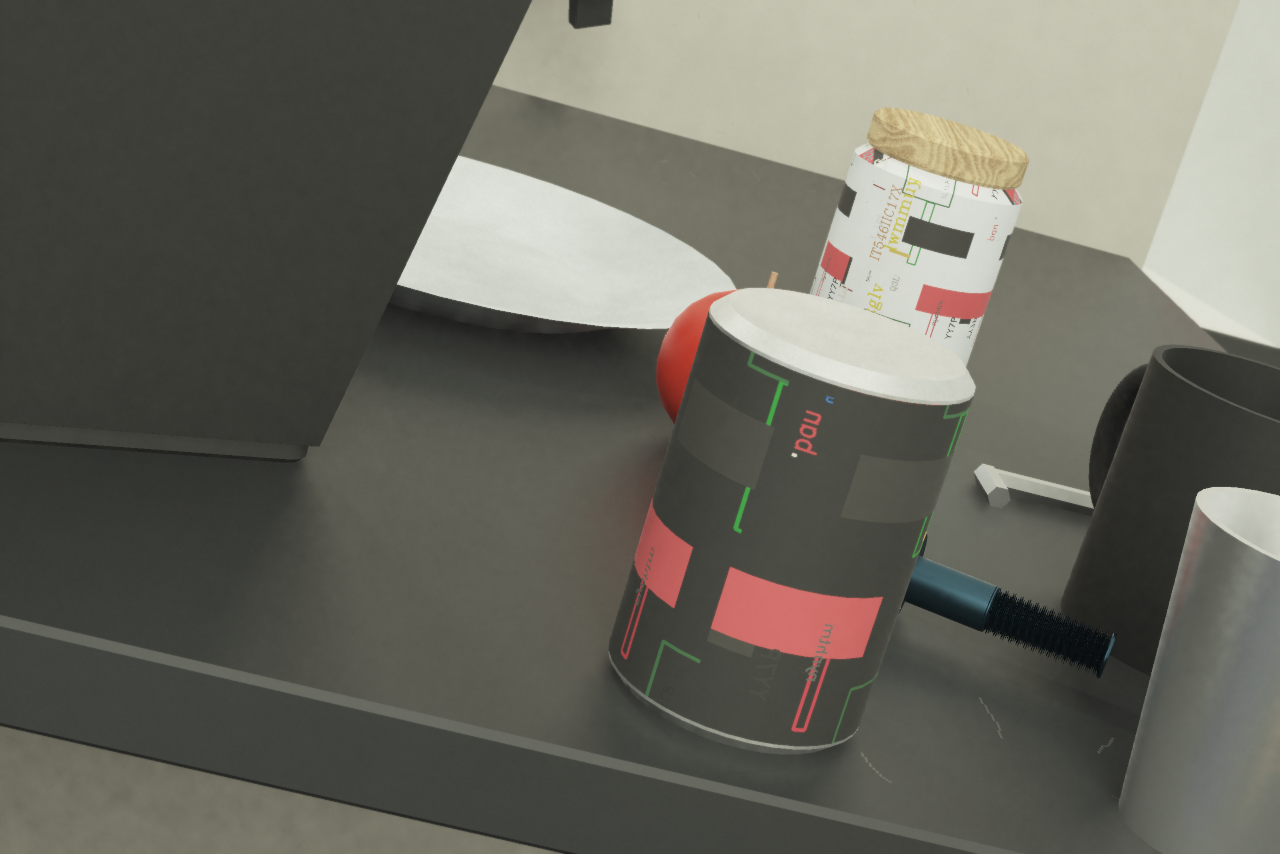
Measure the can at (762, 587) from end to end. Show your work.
Physical span ≈ 12.5 cm
Edges: (712, 739), (856, 307)
Apparent span = √((856 - 712)² + (739 - 307)²) = 455 px
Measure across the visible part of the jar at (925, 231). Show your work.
Physical span ≈ 7.4 cm
Edges: (839, 202), (1002, 258)
Apparent span = √((1002 - 839)² + (258 - 202)²) = 172 px
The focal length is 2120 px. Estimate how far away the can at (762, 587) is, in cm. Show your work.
Depth = focal length × physical span / apparent span = 2120 × 12.5 / 455 = 58.2 cm
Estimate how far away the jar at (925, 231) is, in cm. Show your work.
Depth = focal length × physical span / apparent span = 2120 × 7.4 / 172 = 91.2 cm
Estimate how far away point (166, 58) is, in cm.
54.7
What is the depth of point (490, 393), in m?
0.79
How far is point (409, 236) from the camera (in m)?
0.62
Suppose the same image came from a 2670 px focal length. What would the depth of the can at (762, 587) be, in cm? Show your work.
Depth = focal length × physical span / apparent span = 2670 × 12.5 / 455 = 73.4 cm
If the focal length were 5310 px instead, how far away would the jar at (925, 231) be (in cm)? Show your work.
Depth = focal length × physical span / apparent span = 5310 × 7.4 / 172 = 228.5 cm
